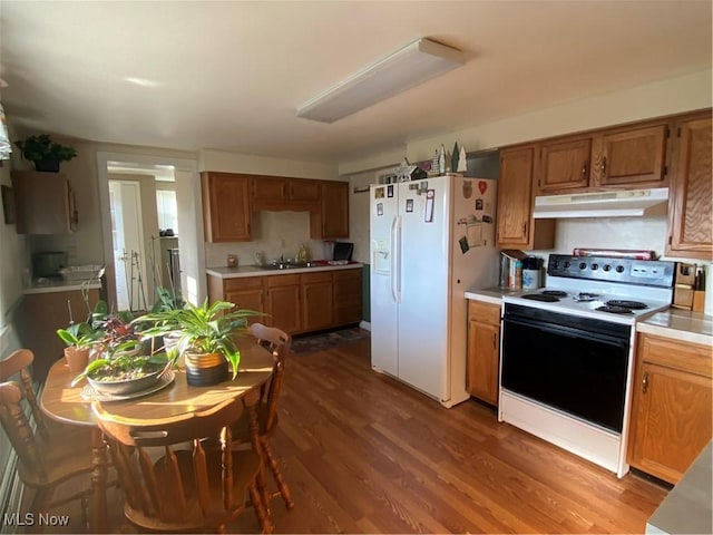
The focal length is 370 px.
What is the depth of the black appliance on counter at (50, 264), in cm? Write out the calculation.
Endpoints: (32, 264), (68, 264)
Physical span ≈ 32.5 cm
Span in the image = 68 - 32 = 36 px
Depth = focal length × physical span / span in the image = 370 × 32.5 / 36 = 334.0 cm
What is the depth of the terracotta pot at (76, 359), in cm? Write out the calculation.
Endpoints: (76, 347), (76, 372)
Physical span ≈ 11.8 cm
Span in the image = 372 - 347 = 25 px
Depth = focal length × physical span / span in the image = 370 × 11.8 / 25 = 174.6 cm
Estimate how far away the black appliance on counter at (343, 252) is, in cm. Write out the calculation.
Endpoints: (332, 251), (353, 251)
Physical span ≈ 29.3 cm
Span in the image = 353 - 332 = 21 px
Depth = focal length × physical span / span in the image = 370 × 29.3 / 21 = 516.2 cm
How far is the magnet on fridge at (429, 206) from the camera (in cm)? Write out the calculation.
Endpoints: (430, 189), (428, 223)
Physical span ≈ 25.5 cm
Span in the image = √((430 - 428)² + (223 - 189)²) = 34 px
Depth = focal length × physical span / span in the image = 370 × 25.5 / 34 = 277.5 cm
